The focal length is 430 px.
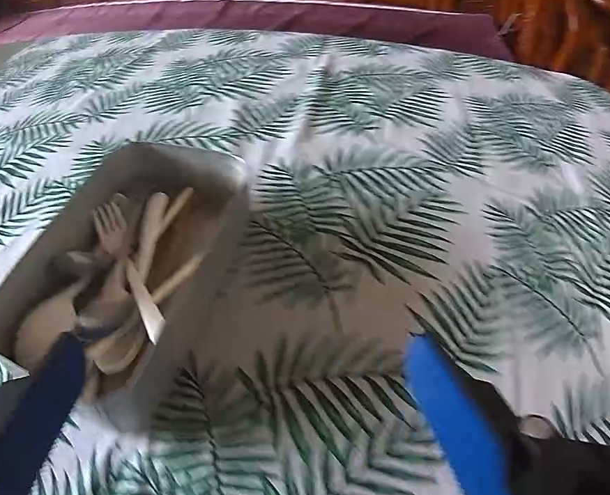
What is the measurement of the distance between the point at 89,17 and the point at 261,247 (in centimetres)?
121.3

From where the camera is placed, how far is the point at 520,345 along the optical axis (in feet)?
0.885

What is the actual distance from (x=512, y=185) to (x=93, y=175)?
375 millimetres

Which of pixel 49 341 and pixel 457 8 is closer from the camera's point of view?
pixel 49 341

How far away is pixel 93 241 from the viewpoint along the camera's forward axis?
31.2 centimetres

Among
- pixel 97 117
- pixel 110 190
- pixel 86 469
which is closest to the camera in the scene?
pixel 86 469

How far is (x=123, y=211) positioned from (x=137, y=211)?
0.040 feet

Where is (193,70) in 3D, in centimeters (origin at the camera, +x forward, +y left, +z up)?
(52.7, 14.5, 23.7)

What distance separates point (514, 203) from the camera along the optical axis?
365 mm

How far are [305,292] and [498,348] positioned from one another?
0.467ft

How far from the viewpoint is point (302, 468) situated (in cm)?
21.7

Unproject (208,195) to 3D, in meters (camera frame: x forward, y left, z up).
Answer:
(0.342, 0.078, 0.042)

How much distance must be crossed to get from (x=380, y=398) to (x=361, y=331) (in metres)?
0.049

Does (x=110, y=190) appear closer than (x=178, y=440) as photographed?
No

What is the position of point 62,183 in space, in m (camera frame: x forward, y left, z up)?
(0.372, 0.237, 0.062)

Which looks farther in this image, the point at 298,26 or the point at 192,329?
the point at 298,26

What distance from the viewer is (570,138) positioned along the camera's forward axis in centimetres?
44.6

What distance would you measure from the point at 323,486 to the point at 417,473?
0.175 ft

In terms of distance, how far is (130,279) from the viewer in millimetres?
280

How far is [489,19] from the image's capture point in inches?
39.32

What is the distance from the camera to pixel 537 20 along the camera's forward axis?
28.89 inches

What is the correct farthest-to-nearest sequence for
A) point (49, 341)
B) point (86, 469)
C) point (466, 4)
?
1. point (466, 4)
2. point (49, 341)
3. point (86, 469)

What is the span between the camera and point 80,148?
40.7 centimetres
